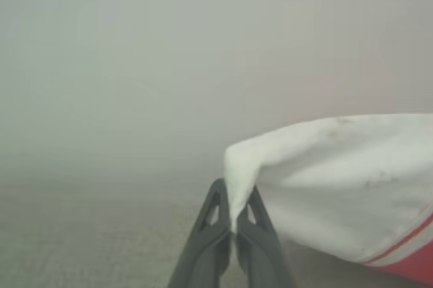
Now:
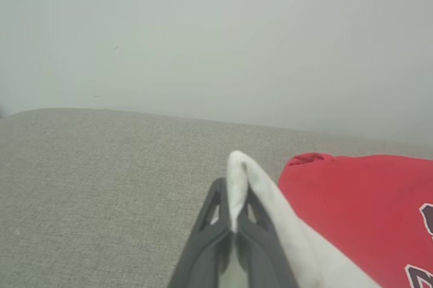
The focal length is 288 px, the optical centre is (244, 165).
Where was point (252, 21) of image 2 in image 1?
[246, 39]
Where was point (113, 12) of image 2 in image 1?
[20, 15]
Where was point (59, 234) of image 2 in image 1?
out of view
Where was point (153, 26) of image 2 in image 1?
[87, 39]
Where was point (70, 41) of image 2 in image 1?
out of view
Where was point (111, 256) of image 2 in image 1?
out of view
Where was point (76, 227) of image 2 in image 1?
out of view
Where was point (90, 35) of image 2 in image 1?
out of view
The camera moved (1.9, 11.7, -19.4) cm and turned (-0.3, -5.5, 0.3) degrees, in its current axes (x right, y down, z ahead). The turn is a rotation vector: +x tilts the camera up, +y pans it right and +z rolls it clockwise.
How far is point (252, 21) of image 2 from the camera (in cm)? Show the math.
Same point in image 1: (246, 39)
Lens distortion: small
Corrected for the turn = (246, 39) rotated by (0.3, 5.5, -0.3) degrees = (273, 36)
Disparity in x = 273 − 252 = 21 px
Pixels from centre = 273 − 244 = 29 px
Depth = (focal length × move right − pixels from centre × move ahead) / disparity = (288 × 1.9 − 29 × (-19.4)) / 21 = (547.2 − (-562.6)) / 21 = 1109.8 / 21 = 52.8 cm
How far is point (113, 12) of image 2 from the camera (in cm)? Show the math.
Same point in image 1: (20, 15)
Lens distortion: too large to triangulate
Depth ≈ 54.3 cm
